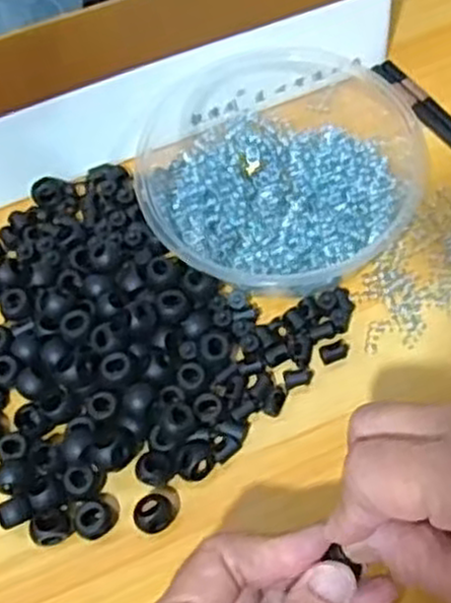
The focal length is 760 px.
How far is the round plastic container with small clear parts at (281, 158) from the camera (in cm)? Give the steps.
Opposite edges: (135, 167), (428, 167)
Actual size: about 16.0 cm
Size in pixels = 428 - 135 = 293 px
Distance from the camera = focal length * actual size / size in pixels = 760 * 16.0 / 293 = 41.5 cm
